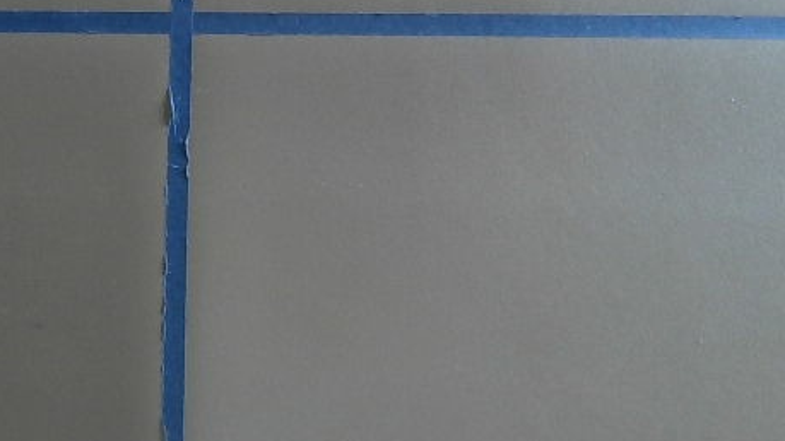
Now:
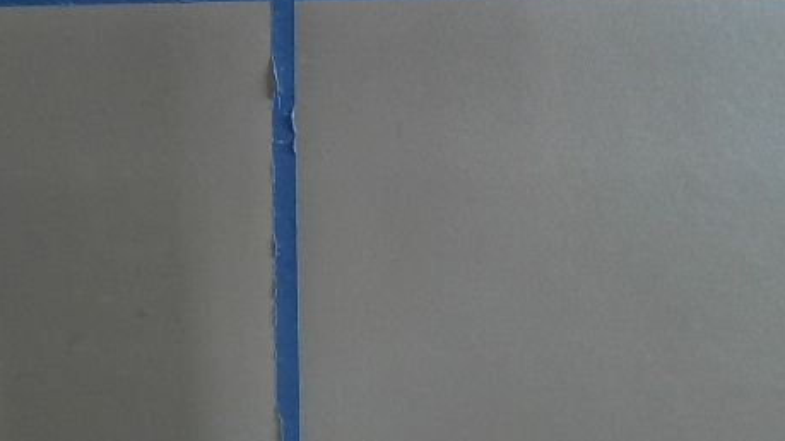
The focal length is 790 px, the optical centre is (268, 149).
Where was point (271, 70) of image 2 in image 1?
[168, 99]
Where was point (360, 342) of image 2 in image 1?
[243, 359]
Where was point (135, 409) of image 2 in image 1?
[28, 416]
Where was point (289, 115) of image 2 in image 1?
[184, 142]
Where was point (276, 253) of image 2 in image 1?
[167, 272]
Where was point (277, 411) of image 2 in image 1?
[163, 422]
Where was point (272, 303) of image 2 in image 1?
[162, 319]
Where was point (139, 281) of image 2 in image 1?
[37, 293]
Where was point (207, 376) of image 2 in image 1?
[98, 387]
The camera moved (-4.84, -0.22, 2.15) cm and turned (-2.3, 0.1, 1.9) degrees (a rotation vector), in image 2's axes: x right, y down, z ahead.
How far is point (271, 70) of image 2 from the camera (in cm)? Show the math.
Same point in image 1: (168, 99)
Lens distortion: small
Corrected for the turn = (168, 99) rotated by (2.3, -0.1, -1.9) degrees = (164, 70)
Parallax in x = 164 - 271 = -107 px
Pixels from centre = 164 - 268 = -104 px
Depth = (focal length * move right - pixels from centre * move ahead) / parallax = (790 * (-4.84) - (-104) * 2.15) / (-107) = (-3823.6 - (-223.6)) / (-107) = -3600 / (-107) = 33.6 cm
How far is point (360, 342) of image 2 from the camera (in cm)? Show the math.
Same point in image 1: (243, 359)
Lens distortion: small
Corrected for the turn = (243, 359) rotated by (2.3, -0.1, -1.9) degrees = (248, 326)
Parallax in x = 248 - 360 = -112 px
Pixels from centre = 248 - 268 = -20 px
Depth = (focal length * move right - pixels from centre * move ahead) / parallax = (790 * (-4.84) - (-20) * 2.15) / (-112) = (-3823.6 - (-43)) / (-112) = -3780.6 / (-112) = 33.8 cm
